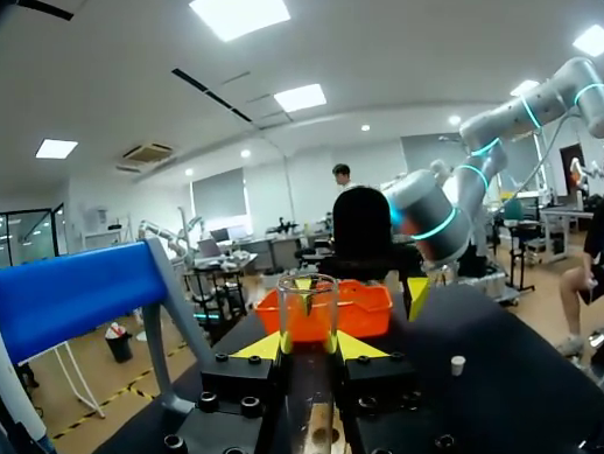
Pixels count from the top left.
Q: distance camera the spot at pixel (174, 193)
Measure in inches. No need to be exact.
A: Around 220in.
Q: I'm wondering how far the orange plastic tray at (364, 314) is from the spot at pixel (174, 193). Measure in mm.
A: Around 6184mm, point to point.
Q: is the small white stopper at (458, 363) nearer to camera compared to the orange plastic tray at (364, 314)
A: yes
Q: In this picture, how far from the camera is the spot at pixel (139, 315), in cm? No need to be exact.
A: It's roughly 275cm from the lens.
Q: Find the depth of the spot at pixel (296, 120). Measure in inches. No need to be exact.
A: 145in from the camera.
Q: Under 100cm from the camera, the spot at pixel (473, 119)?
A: yes
